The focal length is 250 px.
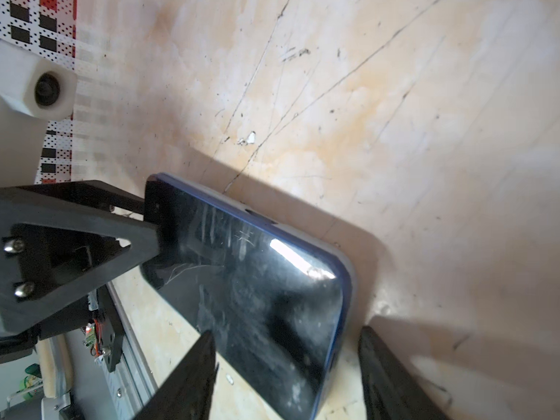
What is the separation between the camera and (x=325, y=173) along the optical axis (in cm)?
10.5

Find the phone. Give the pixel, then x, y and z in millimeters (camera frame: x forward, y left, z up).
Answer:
(252,288), at (109, 12, -32)

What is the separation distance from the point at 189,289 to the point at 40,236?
8.1cm

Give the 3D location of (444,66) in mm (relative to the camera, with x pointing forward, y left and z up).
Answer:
(74, -51, 41)

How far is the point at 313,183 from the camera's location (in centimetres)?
11.0

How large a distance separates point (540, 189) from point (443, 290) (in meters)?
0.037

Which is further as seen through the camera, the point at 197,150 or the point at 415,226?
the point at 197,150

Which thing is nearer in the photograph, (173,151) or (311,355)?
(311,355)

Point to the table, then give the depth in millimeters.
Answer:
[463,143], 72 millimeters

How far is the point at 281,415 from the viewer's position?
0.107 metres

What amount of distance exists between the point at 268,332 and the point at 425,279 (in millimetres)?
64

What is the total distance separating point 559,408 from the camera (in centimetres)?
6.2

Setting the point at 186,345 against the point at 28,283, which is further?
the point at 186,345

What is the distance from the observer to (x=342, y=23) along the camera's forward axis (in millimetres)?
96

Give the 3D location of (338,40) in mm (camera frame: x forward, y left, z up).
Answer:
(97, -24, 64)

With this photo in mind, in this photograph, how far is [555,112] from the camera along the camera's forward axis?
59 mm

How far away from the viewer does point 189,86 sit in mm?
177

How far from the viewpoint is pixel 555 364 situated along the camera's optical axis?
0.062 metres

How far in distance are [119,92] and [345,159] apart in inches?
11.63
